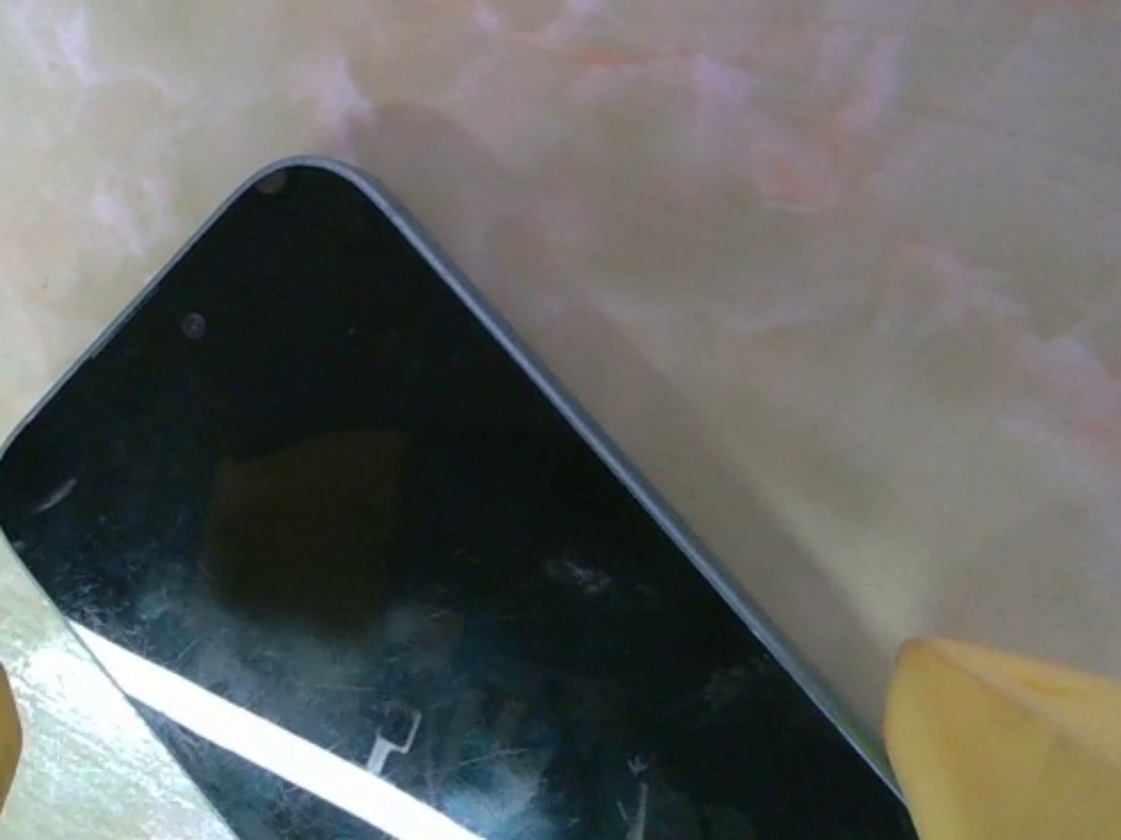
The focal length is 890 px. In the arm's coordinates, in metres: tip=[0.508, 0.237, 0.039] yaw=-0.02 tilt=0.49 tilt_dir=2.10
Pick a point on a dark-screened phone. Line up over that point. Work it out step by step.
Dark-screened phone: at (450, 642)
Where the gripper would land: (479, 647)
Error right in the image ≈ -0.003 m
Error up in the image ≈ 0.000 m
Image right, in the arm's axes = (cos(yaw), sin(yaw)) = (cos(-0.02), sin(-0.02)) = (1.000, -0.020)
Image up, in the arm's axes = (-sin(yaw), cos(yaw)) = (0.020, 1.000)
Move = error right * image right + error up * image up = -0.003 * (1.000, -0.020) + 0.000 * (0.020, 1.000) = (-0.003, 0.000) m
New position = tip + move = (0.508, 0.237) + (-0.003, 0.000) = (0.505, 0.237) m
Length of the move = sqrt((-0.003)^2 + 0.000^2) = 0.003 m
Lined up before moving (within 0.02 m)? 0.003 < 0.02, so yes
